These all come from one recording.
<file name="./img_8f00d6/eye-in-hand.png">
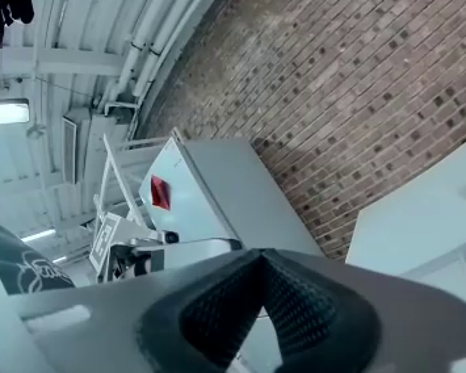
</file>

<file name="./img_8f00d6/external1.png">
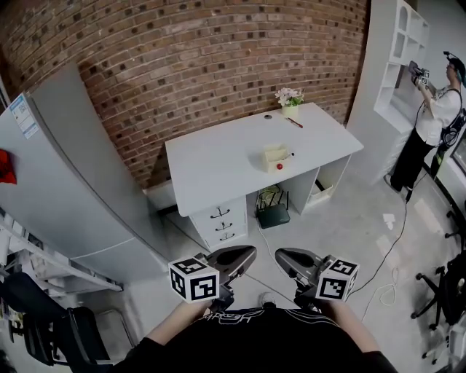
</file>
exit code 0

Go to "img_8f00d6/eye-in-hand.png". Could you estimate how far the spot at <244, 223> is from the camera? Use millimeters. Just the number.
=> 874
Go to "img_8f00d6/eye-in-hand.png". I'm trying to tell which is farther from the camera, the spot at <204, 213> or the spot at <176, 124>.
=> spot at <176, 124>
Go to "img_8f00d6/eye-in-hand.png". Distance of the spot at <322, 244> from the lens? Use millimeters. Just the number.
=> 1180
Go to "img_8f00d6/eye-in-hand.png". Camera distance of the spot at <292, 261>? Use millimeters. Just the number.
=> 99
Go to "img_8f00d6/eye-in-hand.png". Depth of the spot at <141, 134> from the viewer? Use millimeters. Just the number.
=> 2294
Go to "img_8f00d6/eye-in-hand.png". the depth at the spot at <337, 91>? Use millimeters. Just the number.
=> 858
